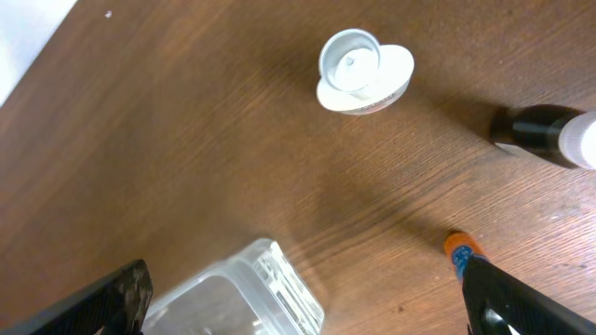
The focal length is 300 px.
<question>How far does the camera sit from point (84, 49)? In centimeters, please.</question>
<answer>37.0 centimeters</answer>
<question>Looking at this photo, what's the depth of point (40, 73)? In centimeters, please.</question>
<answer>39.8 centimeters</answer>
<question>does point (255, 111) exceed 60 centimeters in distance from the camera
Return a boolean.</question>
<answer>false</answer>
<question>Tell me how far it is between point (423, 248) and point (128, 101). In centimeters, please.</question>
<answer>36.3 centimeters</answer>
